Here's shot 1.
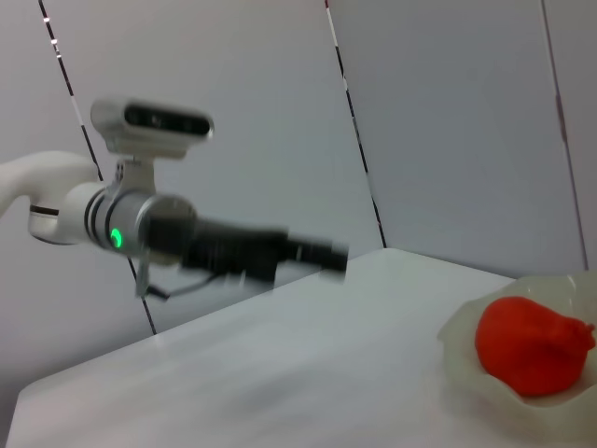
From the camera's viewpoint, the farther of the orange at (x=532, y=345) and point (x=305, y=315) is point (x=305, y=315).
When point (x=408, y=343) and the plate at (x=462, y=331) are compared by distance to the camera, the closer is the plate at (x=462, y=331).
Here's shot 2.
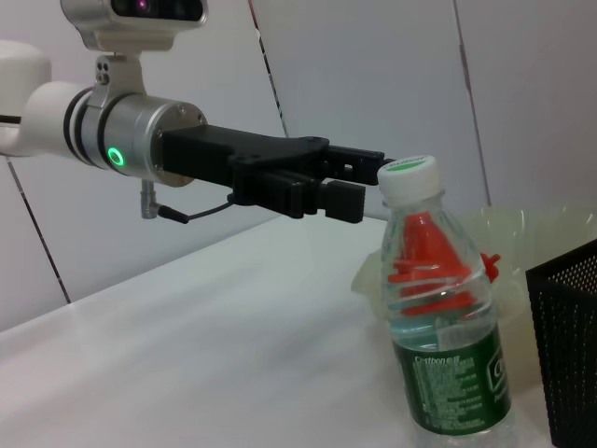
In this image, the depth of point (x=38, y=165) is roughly 79 cm.
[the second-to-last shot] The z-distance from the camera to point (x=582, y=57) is 53 cm.
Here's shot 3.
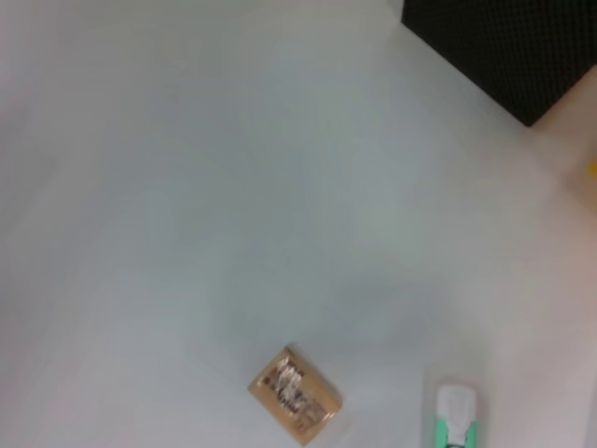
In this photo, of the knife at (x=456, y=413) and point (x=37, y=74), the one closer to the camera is the knife at (x=456, y=413).
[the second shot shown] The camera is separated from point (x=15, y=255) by 80 cm.
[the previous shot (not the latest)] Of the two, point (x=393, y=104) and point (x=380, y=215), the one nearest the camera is point (x=393, y=104).
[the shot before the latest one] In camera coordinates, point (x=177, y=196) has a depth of 88 cm.
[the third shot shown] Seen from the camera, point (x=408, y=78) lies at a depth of 24 cm.
